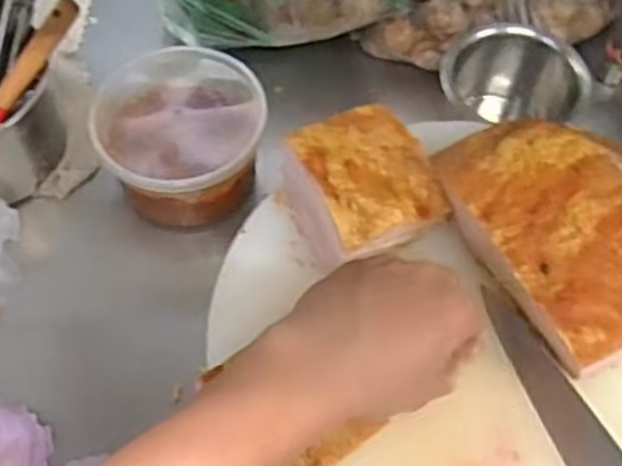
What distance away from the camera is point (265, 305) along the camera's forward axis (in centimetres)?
53.4

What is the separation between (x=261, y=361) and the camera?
0.36 m

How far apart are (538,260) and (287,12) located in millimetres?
345

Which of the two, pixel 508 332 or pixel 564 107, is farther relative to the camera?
pixel 564 107

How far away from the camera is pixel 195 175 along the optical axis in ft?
2.11

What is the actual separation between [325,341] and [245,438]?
0.201ft

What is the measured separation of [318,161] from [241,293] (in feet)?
0.35

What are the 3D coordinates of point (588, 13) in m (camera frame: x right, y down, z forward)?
(0.260, -0.207, 0.754)

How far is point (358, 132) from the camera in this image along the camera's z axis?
0.54m

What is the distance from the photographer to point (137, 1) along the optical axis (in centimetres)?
82.8

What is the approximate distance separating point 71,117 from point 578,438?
52.1 cm

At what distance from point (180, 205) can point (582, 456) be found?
1.180ft

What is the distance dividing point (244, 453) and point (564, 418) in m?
0.24

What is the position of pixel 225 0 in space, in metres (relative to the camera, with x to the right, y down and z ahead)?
(-0.079, -0.215, 0.708)

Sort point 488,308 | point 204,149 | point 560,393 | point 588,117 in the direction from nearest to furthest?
point 560,393 < point 488,308 < point 204,149 < point 588,117

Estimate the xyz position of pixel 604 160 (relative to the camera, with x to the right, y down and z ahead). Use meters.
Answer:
(0.186, -0.046, 0.510)

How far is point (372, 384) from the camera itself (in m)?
0.37

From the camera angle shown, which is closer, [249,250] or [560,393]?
[560,393]

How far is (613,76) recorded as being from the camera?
0.78m

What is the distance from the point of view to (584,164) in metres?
0.51

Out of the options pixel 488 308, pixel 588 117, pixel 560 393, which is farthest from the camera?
pixel 588 117

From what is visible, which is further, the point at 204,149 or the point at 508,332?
the point at 204,149

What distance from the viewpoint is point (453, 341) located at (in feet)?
1.36
